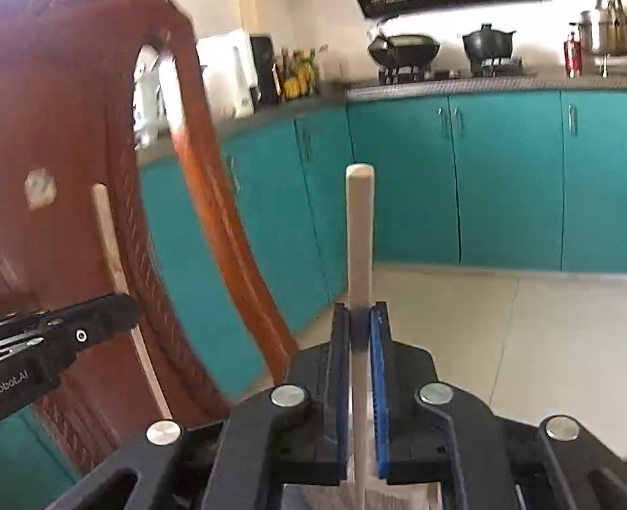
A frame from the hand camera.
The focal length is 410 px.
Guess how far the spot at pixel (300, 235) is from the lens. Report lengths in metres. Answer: 1.398 m
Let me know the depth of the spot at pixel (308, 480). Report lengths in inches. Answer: 2.9 in
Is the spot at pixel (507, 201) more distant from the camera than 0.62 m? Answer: yes
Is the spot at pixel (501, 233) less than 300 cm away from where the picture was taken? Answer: yes
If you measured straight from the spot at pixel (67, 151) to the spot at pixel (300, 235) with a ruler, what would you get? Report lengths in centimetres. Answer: 112.6 cm
